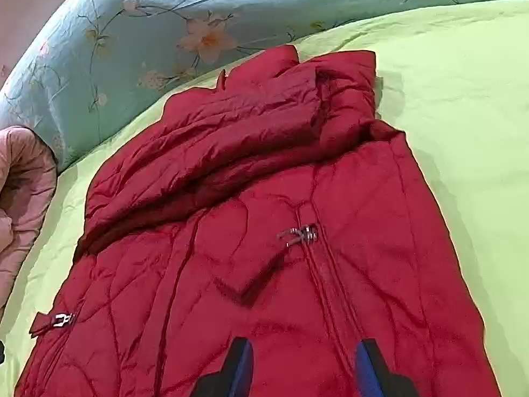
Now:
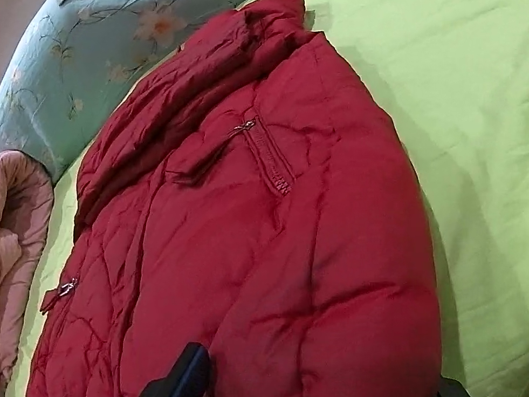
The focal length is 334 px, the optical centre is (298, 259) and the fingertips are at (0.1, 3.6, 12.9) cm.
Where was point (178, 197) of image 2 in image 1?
[219, 302]
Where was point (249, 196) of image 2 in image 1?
[318, 364]
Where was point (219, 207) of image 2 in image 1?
[278, 360]
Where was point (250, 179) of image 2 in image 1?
[316, 332]
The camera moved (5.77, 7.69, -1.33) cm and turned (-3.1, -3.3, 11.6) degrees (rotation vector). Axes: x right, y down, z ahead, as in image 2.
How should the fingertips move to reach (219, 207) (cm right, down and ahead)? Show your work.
Same point in image 1: (278, 360)
Lens distortion: small
With the camera's turn undone = (278, 360) rotated by (3.1, 3.3, -11.6) degrees = (316, 341)
Shift in y = 341 - 207 = 134 px
Pixels from centre = 341 - 259 = 82 px
Depth = (focal length × move down - pixels from centre × move ahead) / shift = (334 × 7.69 - 82 × (-1.33)) / 134 = (2568.46 - (-109.06)) / 134 = 2677.52 / 134 = 20.0 cm
Right of the camera ≈ -4.9 cm
Down from the camera ≈ -3.2 cm
Offset = (right, down, depth) - fingertips = (-4.9, -3.2, 20.0) - (0.1, 3.6, 12.9) = (-5.0, -6.8, 7.1) cm
Between the fingers? no
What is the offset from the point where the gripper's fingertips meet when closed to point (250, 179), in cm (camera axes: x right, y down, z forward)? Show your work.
Same point in image 1: (316, 332)
Lens distortion: small
With the camera's turn undone = (316, 332) rotated by (3.1, 3.3, -11.6) degrees = (347, 307)
Shift in y = 307 - 179 = 128 px
Pixels from centre = 307 - 259 = 48 px
Depth = (focal length × move down - pixels from centre × move ahead) / shift = (334 × 7.69 - 48 × (-1.33)) / 128 = (2568.46 - (-63.84)) / 128 = 2632.3 / 128 = 20.6 cm
Right of the camera ≈ -3.1 cm
Down from the camera ≈ -5.0 cm
Offset = (right, down, depth) - fingertips = (-3.1, -5.0, 20.6) - (0.1, 3.6, 12.9) = (-3.2, -8.6, 7.7) cm
Between the fingers? no
